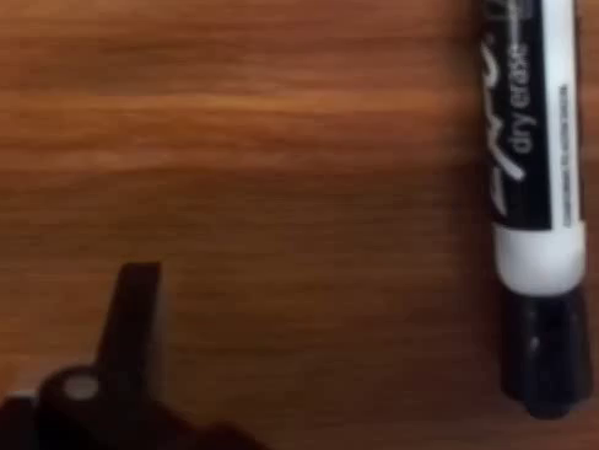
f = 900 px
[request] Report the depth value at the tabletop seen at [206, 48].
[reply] 173 mm
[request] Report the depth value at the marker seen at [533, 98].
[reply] 161 mm
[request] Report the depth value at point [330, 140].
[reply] 180 mm
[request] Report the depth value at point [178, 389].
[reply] 195 mm
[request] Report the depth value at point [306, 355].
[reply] 193 mm
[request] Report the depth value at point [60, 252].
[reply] 185 mm
